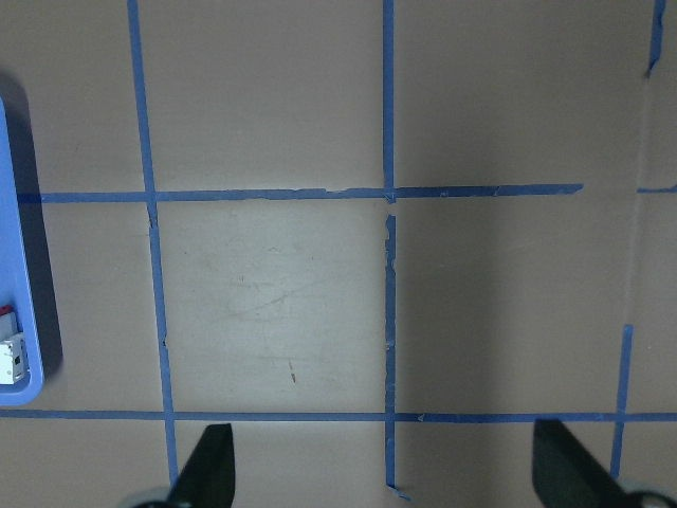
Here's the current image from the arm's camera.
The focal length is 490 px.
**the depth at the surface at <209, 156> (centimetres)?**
48.4 centimetres.

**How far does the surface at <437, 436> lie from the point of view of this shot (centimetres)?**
Somewhere near 52.9 centimetres.

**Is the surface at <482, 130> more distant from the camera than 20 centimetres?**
yes

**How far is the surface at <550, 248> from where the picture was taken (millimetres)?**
Estimated at 486 millimetres.

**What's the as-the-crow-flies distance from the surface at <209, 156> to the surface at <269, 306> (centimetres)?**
Approximately 16.3 centimetres.

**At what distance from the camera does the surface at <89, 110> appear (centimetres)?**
48.0 centimetres, roughly.

